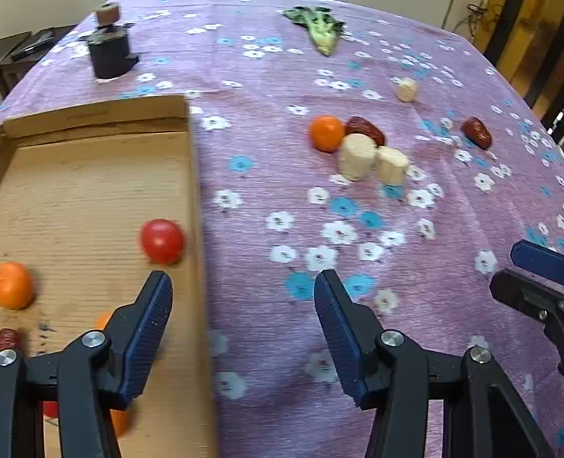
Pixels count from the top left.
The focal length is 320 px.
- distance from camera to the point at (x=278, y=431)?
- ~0.162 meters
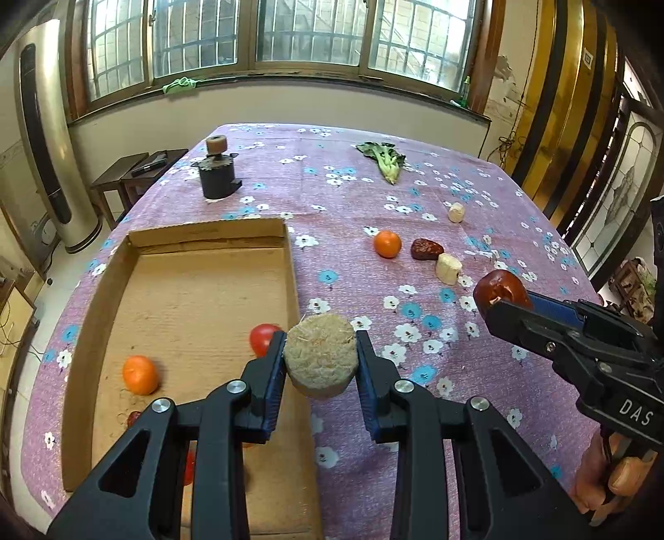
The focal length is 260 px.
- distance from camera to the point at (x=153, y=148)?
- ~1.199 meters
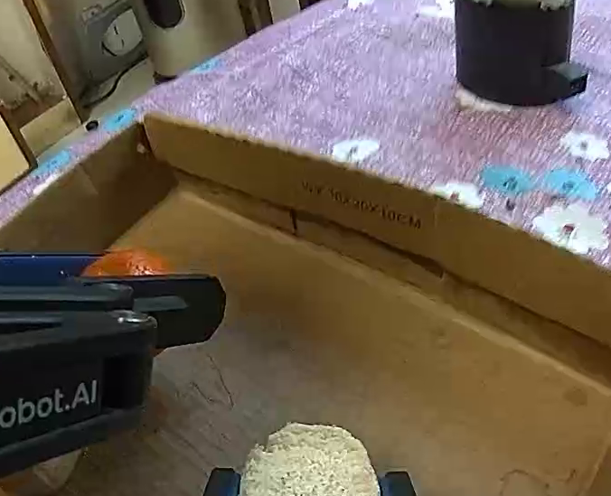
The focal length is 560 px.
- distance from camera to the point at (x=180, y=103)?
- ~0.270 meters
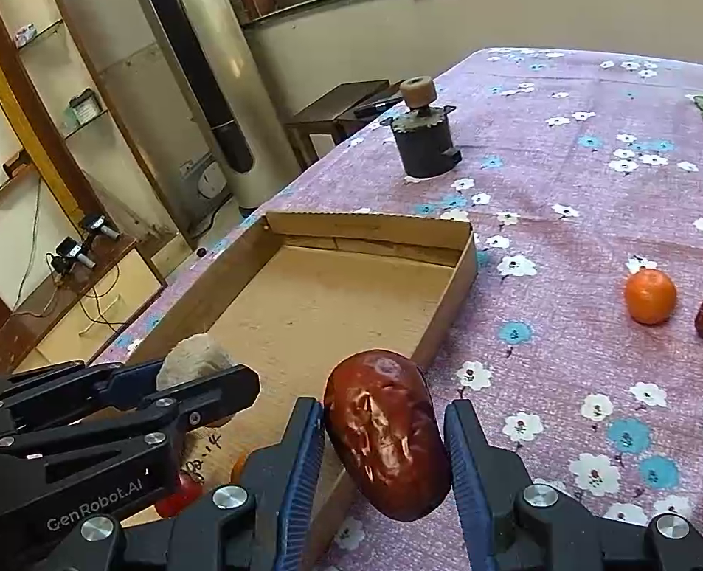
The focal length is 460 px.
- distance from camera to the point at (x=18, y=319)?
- ~1.622 meters
